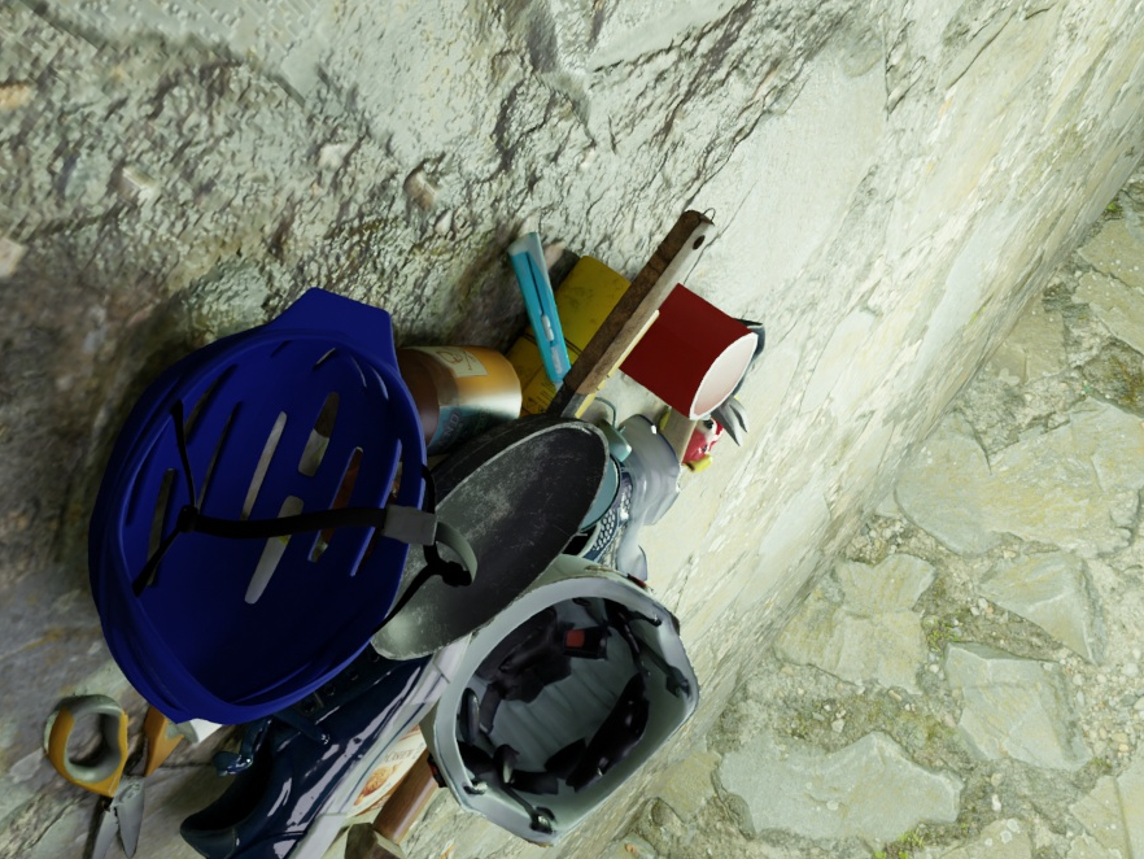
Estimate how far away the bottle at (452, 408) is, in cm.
71.6
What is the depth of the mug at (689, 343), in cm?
98.5
